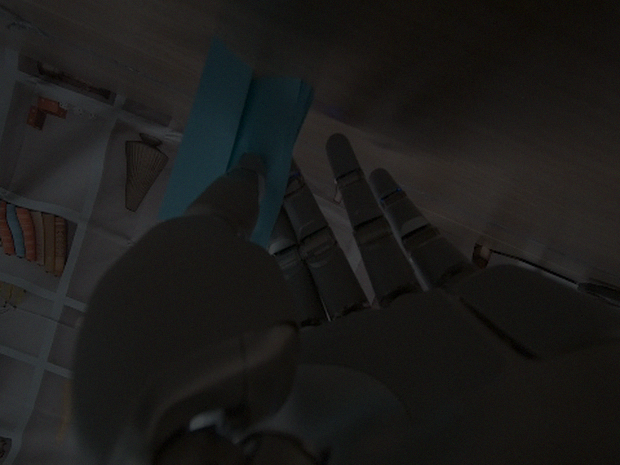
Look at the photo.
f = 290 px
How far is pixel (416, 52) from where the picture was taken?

about 8 cm

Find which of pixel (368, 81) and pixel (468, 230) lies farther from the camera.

pixel (468, 230)

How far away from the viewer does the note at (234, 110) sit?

about 13 cm

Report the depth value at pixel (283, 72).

about 13 cm

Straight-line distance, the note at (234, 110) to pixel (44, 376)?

about 74 cm

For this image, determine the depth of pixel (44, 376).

about 57 cm

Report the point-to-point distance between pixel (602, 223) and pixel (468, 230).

about 28 cm

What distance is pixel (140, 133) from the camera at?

about 52 cm

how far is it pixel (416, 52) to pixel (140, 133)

about 56 cm

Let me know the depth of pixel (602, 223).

about 16 cm

